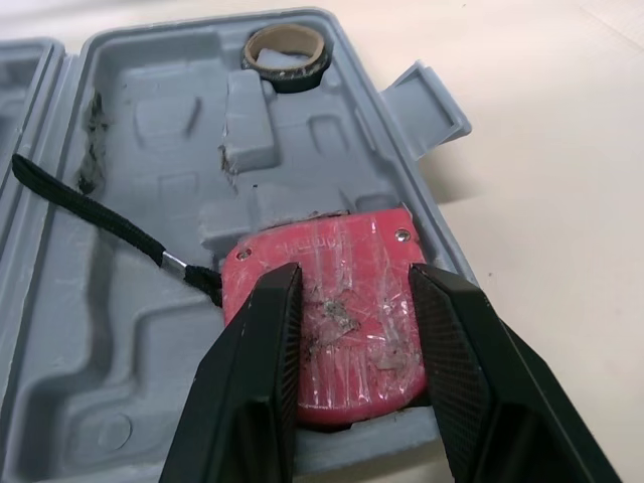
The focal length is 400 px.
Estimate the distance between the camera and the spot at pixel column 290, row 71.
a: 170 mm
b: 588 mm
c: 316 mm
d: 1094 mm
a
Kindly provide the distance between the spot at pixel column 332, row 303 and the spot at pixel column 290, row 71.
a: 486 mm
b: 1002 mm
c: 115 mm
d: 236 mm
c
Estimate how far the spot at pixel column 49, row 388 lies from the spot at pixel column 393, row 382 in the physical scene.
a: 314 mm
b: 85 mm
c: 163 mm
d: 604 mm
b
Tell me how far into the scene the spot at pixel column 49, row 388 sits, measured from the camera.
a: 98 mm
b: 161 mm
a
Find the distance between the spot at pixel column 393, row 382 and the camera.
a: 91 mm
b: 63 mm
a
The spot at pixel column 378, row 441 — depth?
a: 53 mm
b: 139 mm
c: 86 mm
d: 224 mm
c
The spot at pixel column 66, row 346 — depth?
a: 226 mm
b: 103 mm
b
